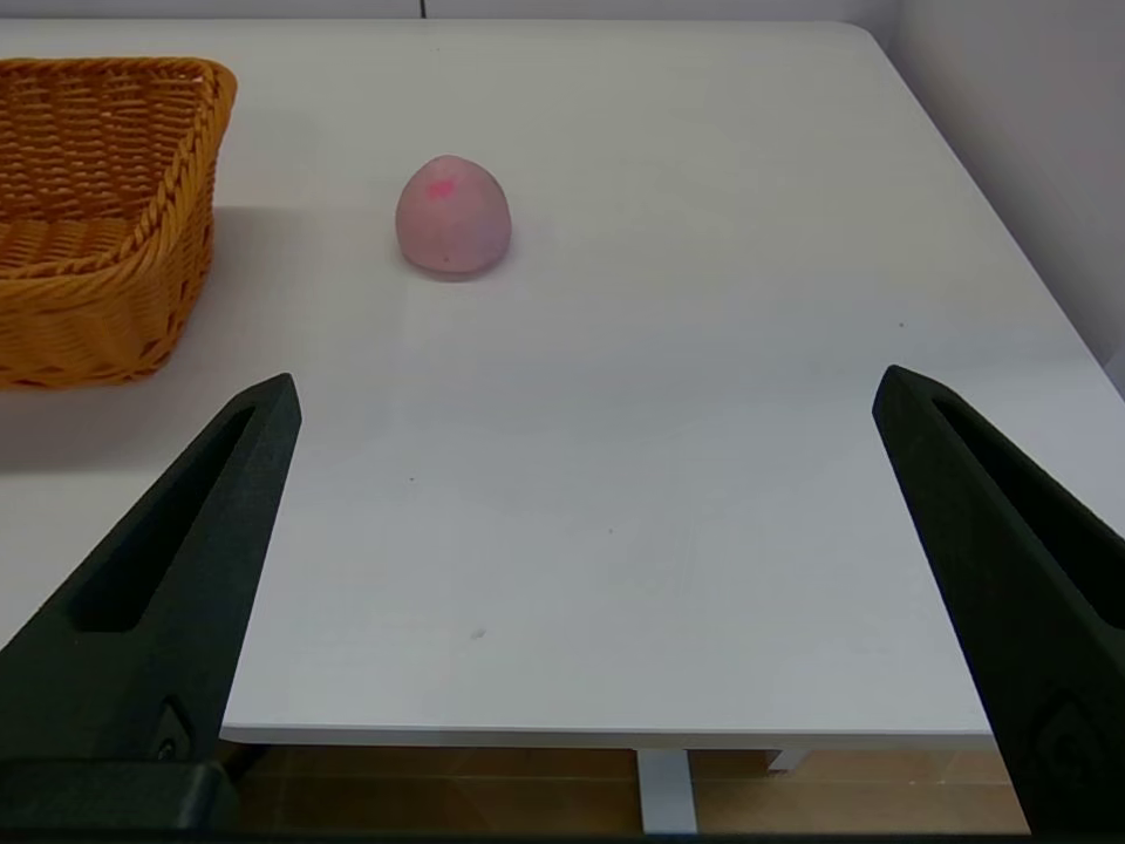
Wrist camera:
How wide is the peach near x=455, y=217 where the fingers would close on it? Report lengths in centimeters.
6
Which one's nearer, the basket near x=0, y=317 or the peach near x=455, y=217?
basket
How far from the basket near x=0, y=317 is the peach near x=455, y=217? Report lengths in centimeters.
20
